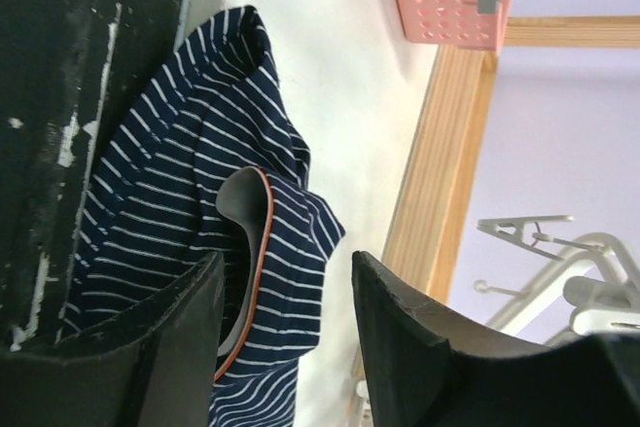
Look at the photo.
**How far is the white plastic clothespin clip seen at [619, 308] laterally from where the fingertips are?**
Right: 0.139 m

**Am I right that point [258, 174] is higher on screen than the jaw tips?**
Yes

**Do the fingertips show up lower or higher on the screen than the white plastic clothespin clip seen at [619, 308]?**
Higher

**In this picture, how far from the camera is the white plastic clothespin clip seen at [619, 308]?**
0.175 m

